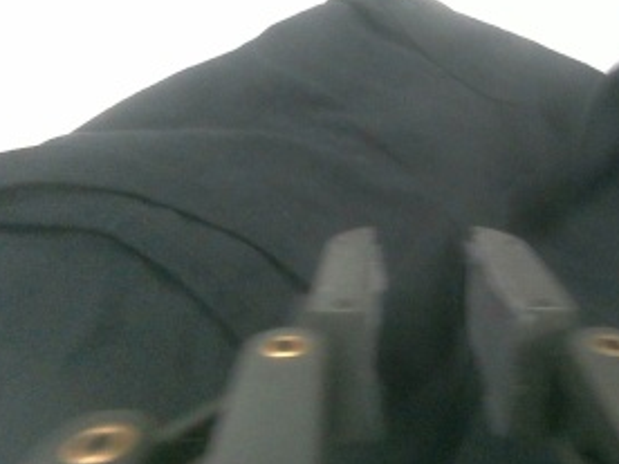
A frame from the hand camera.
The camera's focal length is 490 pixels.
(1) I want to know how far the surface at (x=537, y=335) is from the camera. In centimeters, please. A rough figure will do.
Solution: Roughly 7cm from the viewpoint.
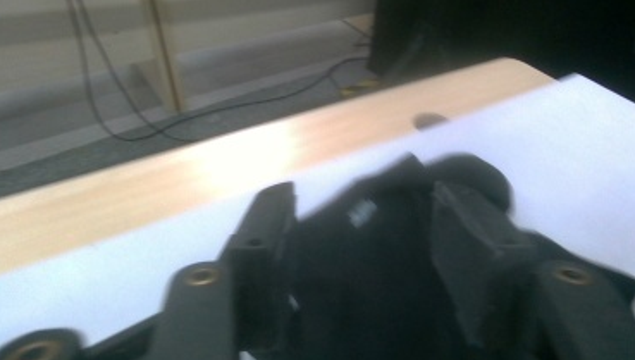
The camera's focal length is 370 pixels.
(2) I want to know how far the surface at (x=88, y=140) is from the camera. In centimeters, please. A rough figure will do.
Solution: Roughly 134cm from the viewpoint.
